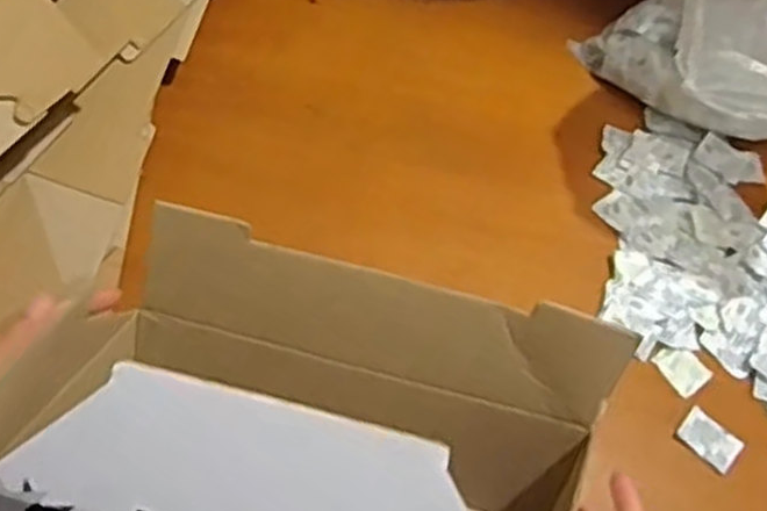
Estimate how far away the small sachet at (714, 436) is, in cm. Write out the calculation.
Endpoints: (682, 419), (736, 462)
Real span ≈ 4.8 cm
Span in the image = √((736 - 682)² + (462 - 419)²) = 69 px
Focal length ≈ 890 px
Depth = focal length × real span / span in the image = 890 × 4.8 / 69 = 61.9 cm
